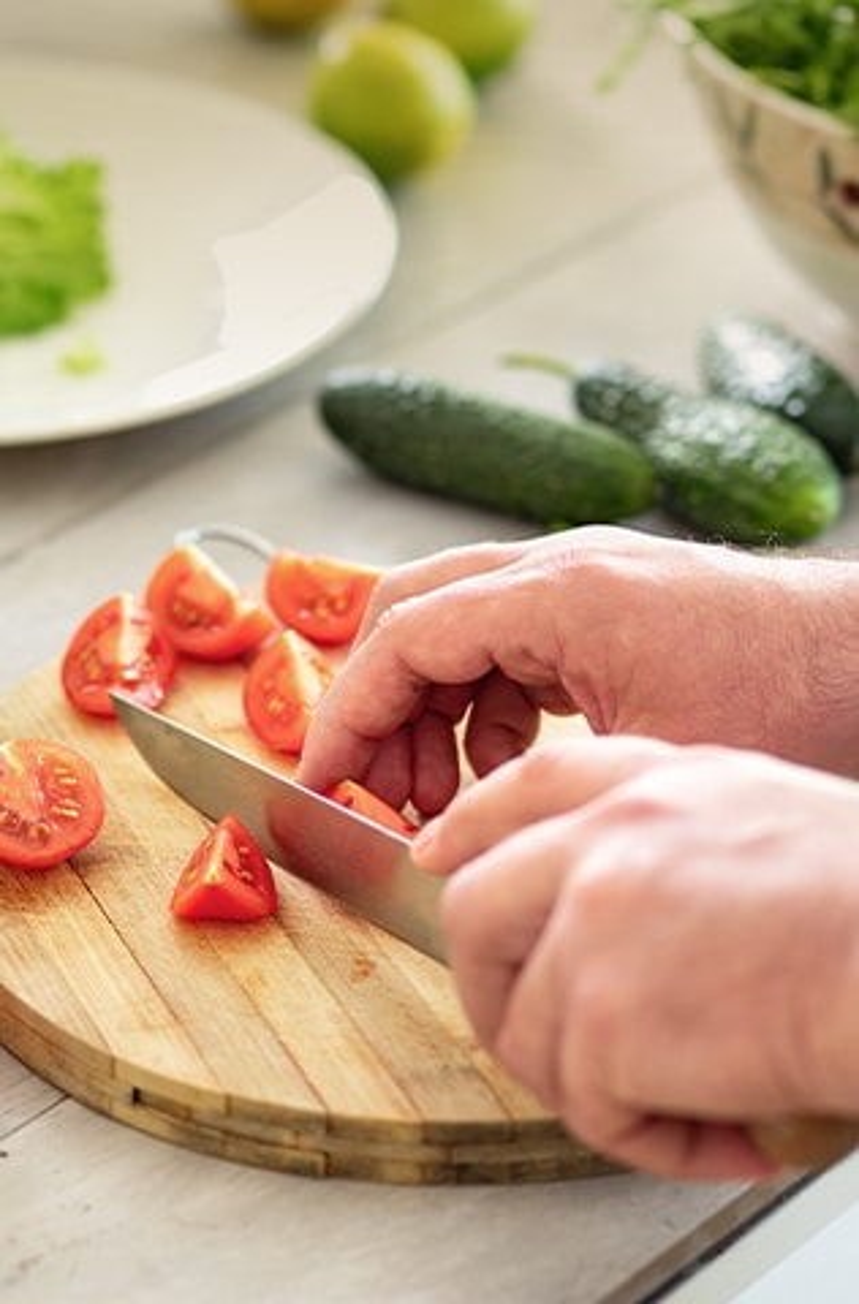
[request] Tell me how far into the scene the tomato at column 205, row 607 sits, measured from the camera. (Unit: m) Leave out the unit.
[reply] 1.086
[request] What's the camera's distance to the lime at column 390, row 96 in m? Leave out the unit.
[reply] 1.386
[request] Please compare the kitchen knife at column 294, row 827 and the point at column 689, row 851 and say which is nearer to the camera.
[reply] point at column 689, row 851
